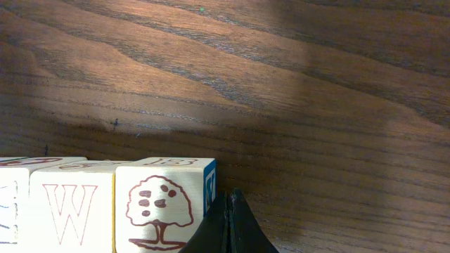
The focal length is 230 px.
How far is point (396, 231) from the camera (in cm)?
9.4
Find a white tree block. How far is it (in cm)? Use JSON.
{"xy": [166, 192], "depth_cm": 7.3}
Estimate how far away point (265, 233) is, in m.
0.099
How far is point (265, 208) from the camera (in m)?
0.100
